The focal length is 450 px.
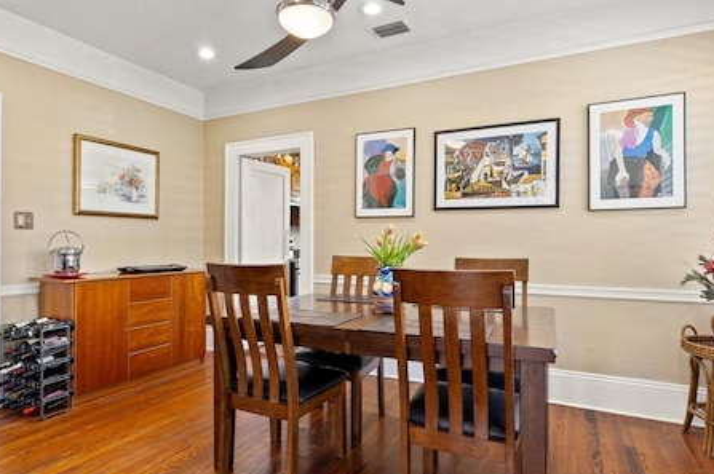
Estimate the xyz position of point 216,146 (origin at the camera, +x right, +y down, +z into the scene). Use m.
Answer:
(-1.52, -0.98, 4.79)

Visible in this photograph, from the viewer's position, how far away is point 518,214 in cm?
345

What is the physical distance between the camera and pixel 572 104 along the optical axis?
330cm

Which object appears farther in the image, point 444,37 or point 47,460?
point 444,37

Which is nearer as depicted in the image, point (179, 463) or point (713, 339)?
point (179, 463)

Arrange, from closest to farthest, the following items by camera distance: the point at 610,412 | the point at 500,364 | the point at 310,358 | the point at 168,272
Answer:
the point at 500,364 → the point at 310,358 → the point at 610,412 → the point at 168,272

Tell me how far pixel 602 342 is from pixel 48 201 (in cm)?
425

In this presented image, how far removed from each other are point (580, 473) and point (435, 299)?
1.43 metres

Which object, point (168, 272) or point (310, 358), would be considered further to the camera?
point (168, 272)

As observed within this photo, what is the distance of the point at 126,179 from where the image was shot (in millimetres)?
4055

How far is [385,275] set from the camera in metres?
2.45

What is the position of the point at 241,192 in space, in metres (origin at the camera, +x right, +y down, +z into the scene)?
(-1.22, -0.47, 4.70)

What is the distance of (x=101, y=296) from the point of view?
3297mm

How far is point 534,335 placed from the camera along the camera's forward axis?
1.84 meters

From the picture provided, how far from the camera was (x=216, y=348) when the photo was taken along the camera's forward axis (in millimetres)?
2140

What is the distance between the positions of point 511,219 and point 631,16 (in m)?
1.55

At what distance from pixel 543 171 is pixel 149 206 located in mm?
3495

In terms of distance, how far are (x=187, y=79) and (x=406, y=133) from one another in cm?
230

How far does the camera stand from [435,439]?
5.83ft

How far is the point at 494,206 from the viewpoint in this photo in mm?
3517

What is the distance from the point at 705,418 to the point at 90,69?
4.95m

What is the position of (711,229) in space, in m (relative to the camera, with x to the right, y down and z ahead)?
(2.23, -0.05, 2.94)

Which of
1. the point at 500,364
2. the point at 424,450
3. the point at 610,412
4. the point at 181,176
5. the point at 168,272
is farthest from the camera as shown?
the point at 181,176
